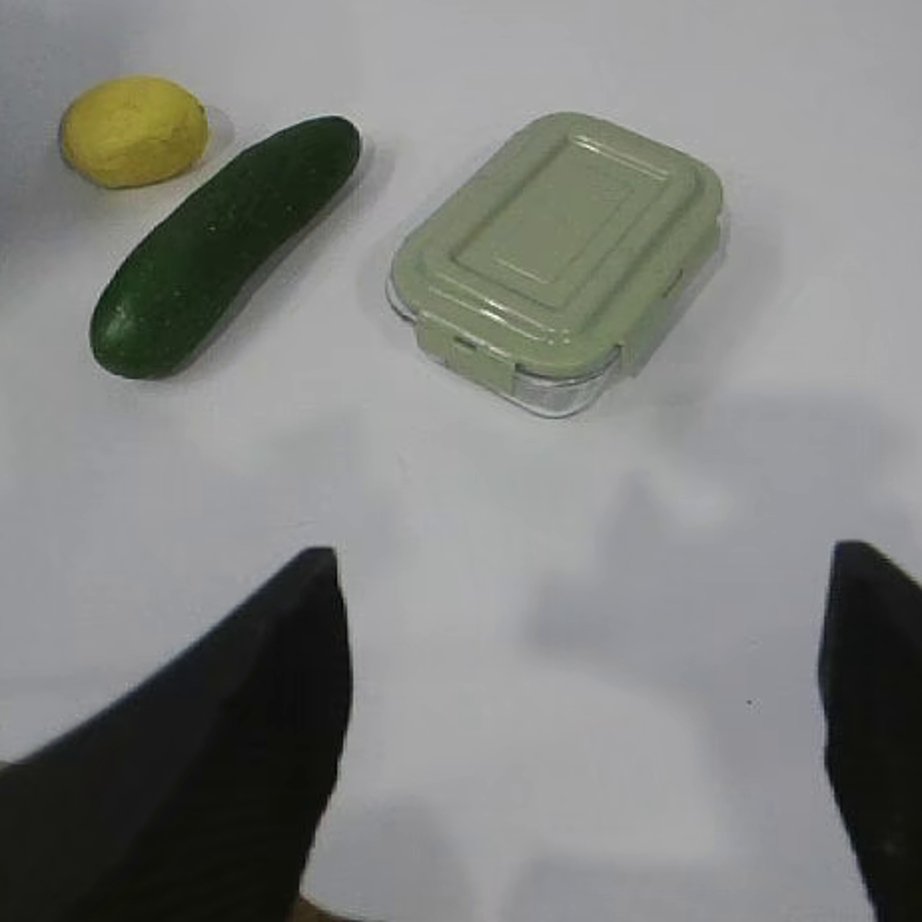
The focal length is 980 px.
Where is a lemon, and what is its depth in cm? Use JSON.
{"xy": [132, 132], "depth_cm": 46.8}
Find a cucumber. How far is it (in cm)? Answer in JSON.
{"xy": [180, 282], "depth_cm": 41.2}
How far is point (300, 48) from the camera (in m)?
0.568
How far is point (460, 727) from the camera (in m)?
0.343
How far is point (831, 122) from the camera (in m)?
0.547
